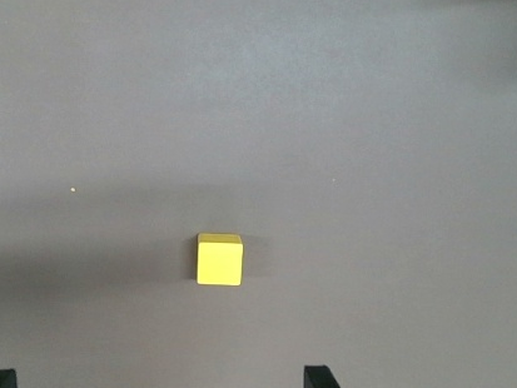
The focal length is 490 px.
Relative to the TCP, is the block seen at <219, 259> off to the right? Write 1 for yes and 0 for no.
1
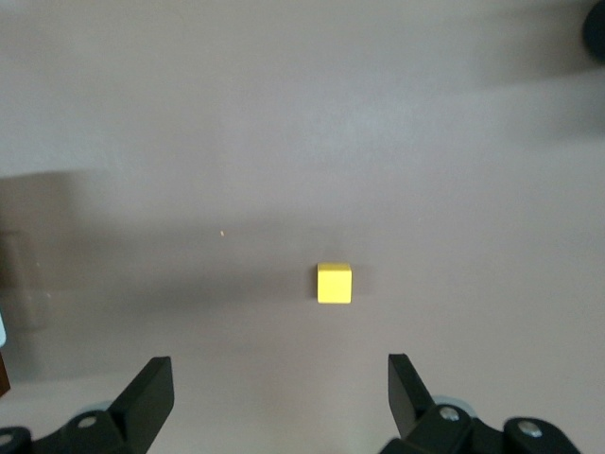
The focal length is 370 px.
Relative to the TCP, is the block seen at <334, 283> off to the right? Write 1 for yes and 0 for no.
1
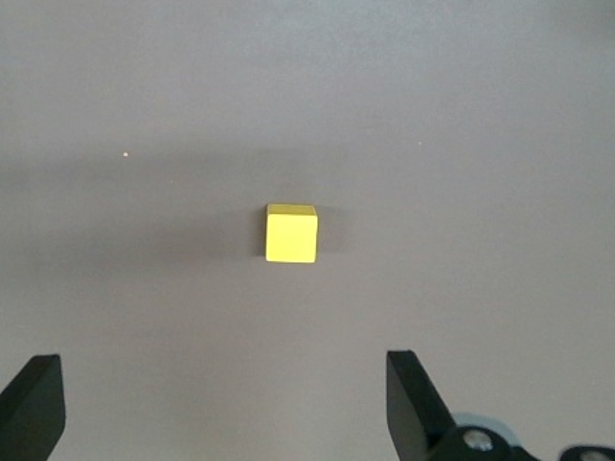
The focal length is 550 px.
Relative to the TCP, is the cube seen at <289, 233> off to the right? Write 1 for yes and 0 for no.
1
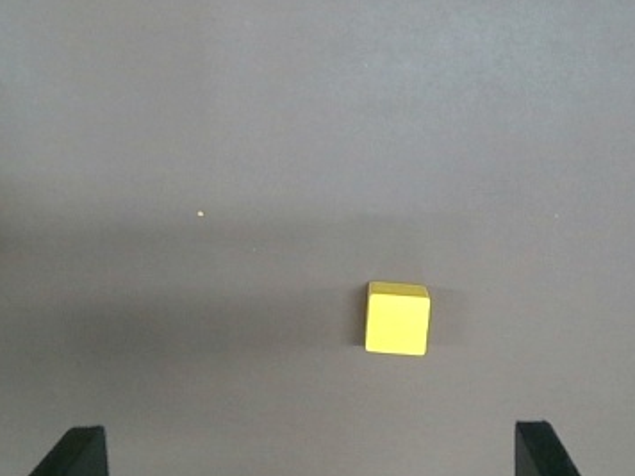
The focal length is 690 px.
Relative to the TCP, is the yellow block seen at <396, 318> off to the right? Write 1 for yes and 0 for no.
1
